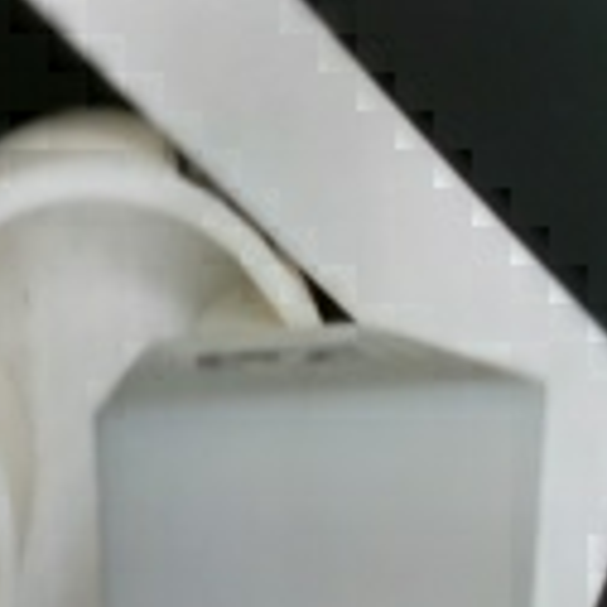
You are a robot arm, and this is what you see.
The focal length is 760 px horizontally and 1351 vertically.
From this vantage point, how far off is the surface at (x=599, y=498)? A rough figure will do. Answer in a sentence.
The surface at (x=599, y=498) has a depth from the camera of 15 centimeters.
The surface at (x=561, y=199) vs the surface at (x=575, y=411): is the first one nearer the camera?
No.
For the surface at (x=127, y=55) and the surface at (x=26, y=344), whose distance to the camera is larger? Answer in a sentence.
Comparing how far the surface at (x=127, y=55) and the surface at (x=26, y=344) are from the camera, the farther is the surface at (x=26, y=344).
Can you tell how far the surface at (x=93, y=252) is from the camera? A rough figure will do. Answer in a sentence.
Along the camera's viewing axis, the surface at (x=93, y=252) is 14 centimeters out.
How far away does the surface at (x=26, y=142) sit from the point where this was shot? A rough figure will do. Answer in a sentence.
The range from the camera to the surface at (x=26, y=142) is 13 centimeters.
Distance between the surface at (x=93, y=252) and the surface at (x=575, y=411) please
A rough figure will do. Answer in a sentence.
The surface at (x=575, y=411) lies at a distance from the surface at (x=93, y=252) of about 9 centimeters.
